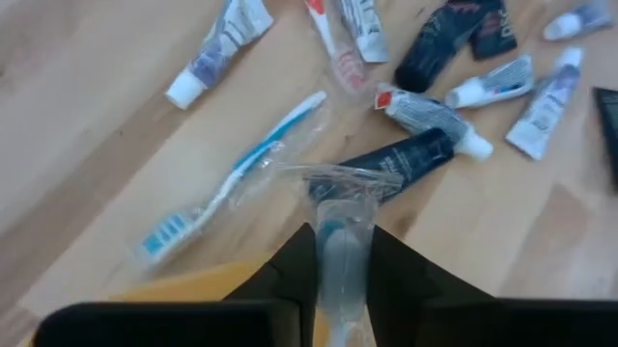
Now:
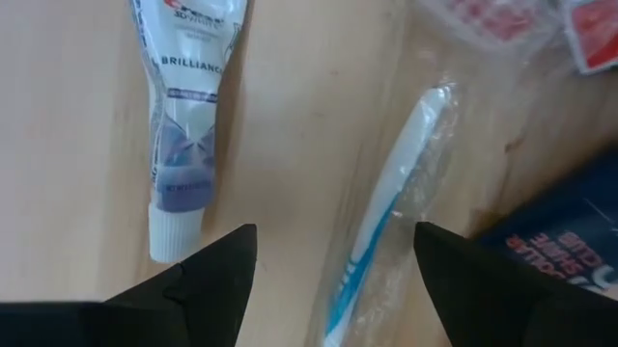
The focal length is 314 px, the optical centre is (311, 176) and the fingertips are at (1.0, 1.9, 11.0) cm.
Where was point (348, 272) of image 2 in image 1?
[253, 148]
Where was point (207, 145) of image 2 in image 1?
[225, 61]
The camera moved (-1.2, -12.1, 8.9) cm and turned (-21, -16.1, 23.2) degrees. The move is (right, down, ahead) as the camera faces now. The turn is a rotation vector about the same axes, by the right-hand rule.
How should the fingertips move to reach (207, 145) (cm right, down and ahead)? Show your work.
Match in image 1: (225, 61)
Lens distortion: small
Without the rotation = (225, 61) rotated by (21, 16.1, -23.2) degrees = (237, -45)
Shift in y = -45 - 145 = -190 px
Pixels from centre = -45 - 176 = -221 px
Depth = (focal length * move down - pixels from centre * move ahead) / shift = (314 * (-12.1) - (-221) * 8.9) / (-190) = (-3799.4 - (-1966.9)) / (-190) = -1832.5 / (-190) = 9.6 cm
Right of the camera = (x - centre x) * depth / focal length = (207 - 311) * 9.6 / 314 = -3.2 cm
Down from the camera = (y - centre y) * depth / focal length = (145 - 176) * 9.6 / 314 = -0.9 cm
Offset = (right, down, depth) - fingertips = (-3.2, -0.9, 9.6) - (1.0, 1.9, 11.0) = (-4.2, -2.8, -1.4) cm
Would the fingertips close on that exact spot? no
